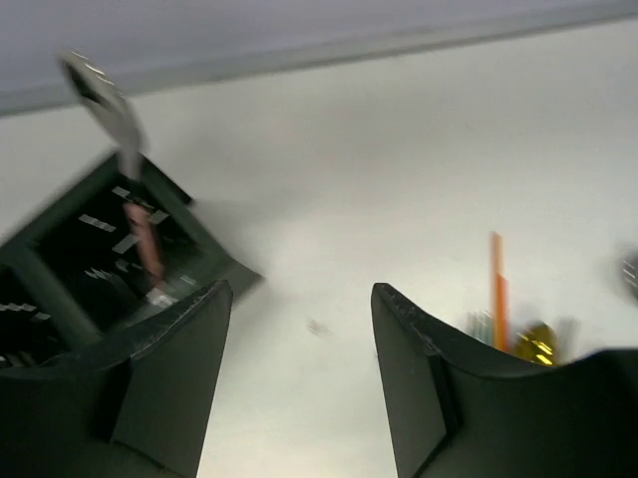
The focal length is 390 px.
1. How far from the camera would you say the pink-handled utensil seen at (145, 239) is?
25.9 cm
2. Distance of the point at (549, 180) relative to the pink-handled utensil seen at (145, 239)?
35.5 cm
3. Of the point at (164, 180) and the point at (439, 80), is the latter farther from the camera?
yes
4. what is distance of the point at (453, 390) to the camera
6.3 cm
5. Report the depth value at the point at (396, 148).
37.3 cm
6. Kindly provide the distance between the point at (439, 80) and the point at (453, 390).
38.7 cm
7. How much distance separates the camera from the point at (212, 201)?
36.9 cm
